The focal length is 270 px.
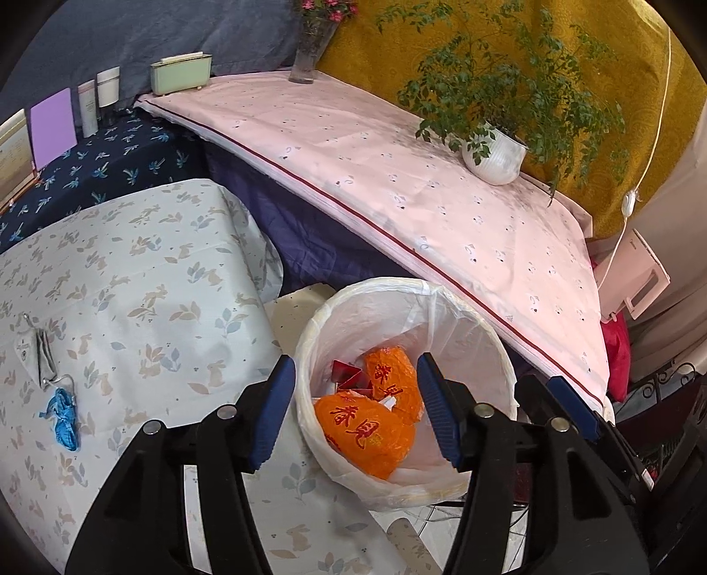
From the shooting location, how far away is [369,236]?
355 mm

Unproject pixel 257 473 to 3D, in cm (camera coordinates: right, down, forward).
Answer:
(-7.5, 14.4, 16.5)

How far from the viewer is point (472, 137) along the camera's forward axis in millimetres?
517

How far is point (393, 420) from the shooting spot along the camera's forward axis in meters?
0.278

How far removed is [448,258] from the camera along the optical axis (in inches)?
12.93

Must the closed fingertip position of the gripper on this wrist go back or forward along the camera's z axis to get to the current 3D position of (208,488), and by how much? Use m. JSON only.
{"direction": "back", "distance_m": 0.087}

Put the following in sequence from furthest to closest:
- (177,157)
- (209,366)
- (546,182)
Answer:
(546,182)
(177,157)
(209,366)

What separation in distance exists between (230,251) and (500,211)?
50.9 centimetres

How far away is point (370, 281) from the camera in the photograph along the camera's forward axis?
301mm

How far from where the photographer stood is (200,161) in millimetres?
633

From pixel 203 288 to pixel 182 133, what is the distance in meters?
0.565

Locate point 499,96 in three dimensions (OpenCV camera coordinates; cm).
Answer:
(35.1, -46.0, 46.7)

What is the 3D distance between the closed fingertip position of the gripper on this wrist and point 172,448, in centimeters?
9.2

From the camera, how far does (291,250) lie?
72.1cm

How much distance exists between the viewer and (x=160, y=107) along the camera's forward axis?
46.4 cm

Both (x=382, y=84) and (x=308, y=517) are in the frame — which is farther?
(x=382, y=84)

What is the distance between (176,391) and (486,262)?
40.4 cm

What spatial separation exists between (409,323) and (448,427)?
0.291 m

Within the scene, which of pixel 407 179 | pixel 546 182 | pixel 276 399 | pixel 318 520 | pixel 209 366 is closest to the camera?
pixel 276 399

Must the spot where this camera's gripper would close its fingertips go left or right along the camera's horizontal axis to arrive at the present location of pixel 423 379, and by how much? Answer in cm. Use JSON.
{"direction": "right", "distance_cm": 3.0}

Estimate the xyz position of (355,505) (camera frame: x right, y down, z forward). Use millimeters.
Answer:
(1, 178, 170)

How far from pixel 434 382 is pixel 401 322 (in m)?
0.269

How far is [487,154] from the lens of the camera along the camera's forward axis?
51.5 cm

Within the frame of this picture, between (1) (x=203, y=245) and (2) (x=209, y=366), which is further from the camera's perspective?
(1) (x=203, y=245)

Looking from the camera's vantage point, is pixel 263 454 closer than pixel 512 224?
Yes

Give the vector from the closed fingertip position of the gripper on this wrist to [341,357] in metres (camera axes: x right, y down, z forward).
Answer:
(-0.020, 0.072, 0.278)

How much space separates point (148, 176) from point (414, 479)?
0.810 m
